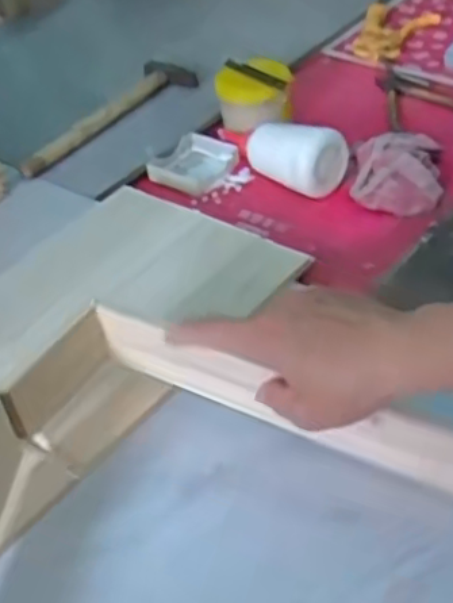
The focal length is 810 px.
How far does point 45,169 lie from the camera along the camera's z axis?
870 millimetres

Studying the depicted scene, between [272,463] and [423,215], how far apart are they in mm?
315

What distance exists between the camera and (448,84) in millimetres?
946

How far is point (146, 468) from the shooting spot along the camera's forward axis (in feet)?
1.810

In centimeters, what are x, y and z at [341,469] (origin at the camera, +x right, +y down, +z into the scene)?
(7.6, 11.1, 52.3)

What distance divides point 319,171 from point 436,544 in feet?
1.286

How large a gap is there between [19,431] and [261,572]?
18.9cm

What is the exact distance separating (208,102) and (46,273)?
1.079ft

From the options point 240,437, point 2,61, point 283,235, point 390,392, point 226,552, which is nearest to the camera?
point 390,392

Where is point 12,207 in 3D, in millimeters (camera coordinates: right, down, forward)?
(-214, -93, 831)

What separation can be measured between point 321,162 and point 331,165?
0.44 inches

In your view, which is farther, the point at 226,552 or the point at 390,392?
the point at 226,552

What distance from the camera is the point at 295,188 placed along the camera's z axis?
32.23 inches

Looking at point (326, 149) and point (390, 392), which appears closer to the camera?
point (390, 392)

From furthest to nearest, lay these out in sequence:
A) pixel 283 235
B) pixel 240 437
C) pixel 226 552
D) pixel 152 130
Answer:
pixel 152 130 → pixel 283 235 → pixel 240 437 → pixel 226 552

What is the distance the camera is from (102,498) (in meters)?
0.538

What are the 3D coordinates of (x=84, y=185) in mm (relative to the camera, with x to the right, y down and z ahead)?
(-144, -117, 845)

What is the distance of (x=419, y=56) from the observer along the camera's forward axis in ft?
3.298

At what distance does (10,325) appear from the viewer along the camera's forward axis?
68.9 centimetres

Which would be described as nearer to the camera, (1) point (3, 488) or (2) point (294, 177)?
(1) point (3, 488)

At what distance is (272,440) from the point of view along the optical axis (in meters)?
0.547

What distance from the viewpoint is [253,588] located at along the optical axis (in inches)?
18.76

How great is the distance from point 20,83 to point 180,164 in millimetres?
335
